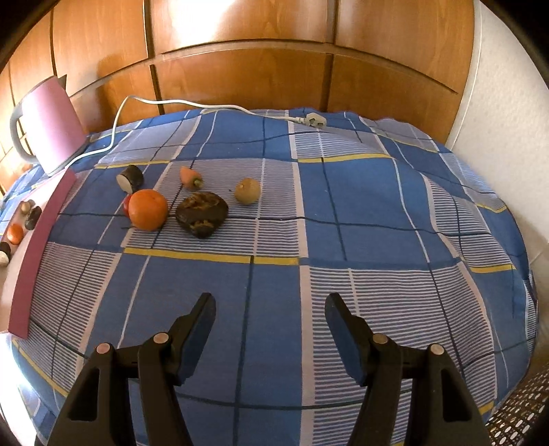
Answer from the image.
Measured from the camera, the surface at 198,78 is 340 mm away.
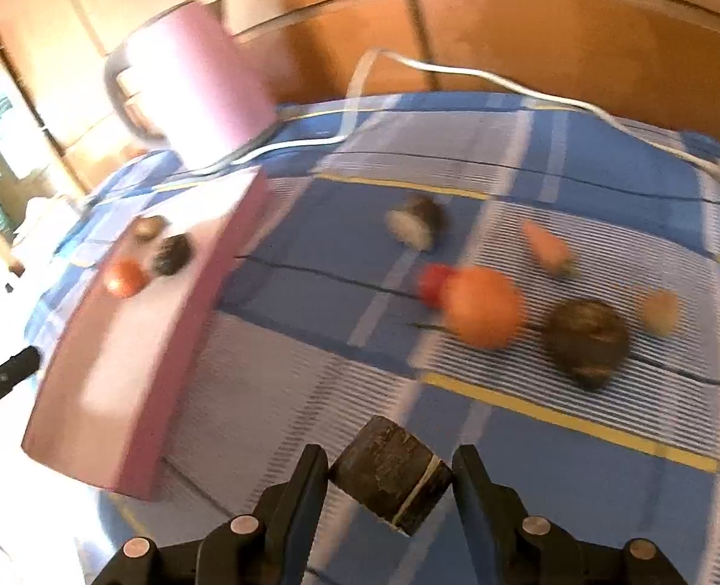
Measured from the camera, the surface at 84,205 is 788 mm away.
